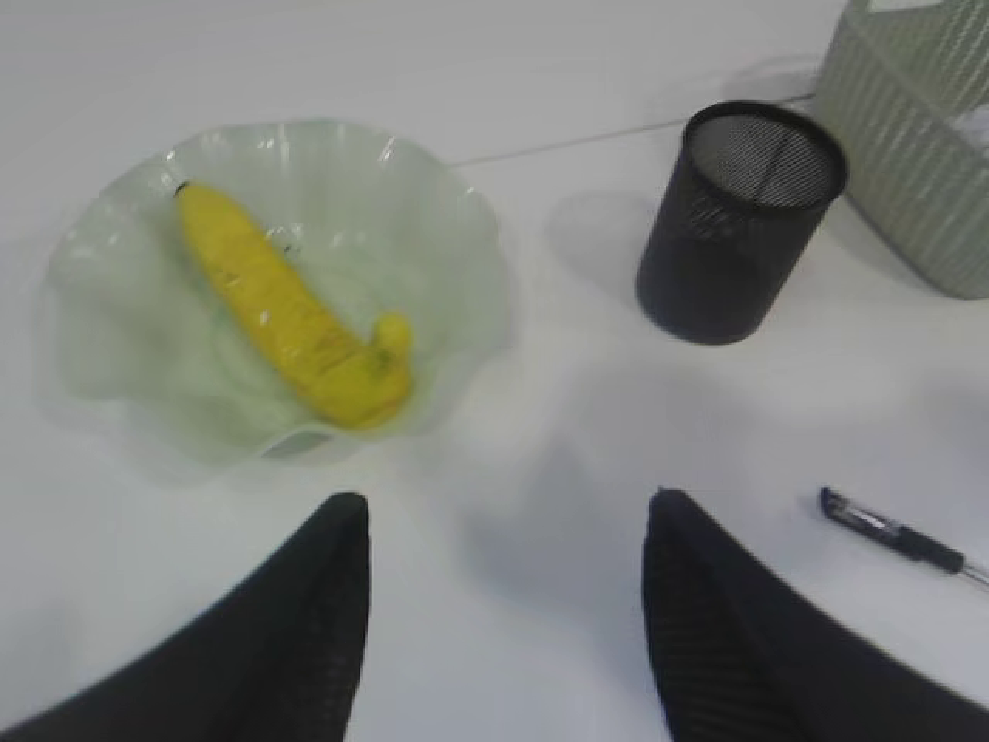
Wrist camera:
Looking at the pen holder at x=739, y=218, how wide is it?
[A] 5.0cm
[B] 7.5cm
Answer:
B
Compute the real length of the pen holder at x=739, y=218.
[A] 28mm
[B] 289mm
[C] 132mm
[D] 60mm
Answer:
C
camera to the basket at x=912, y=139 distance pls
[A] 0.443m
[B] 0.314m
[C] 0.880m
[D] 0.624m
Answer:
A
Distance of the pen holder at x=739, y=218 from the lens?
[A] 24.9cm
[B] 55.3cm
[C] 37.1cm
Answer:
C
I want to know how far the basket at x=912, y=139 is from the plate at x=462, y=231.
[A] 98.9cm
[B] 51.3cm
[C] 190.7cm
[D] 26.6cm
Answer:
D
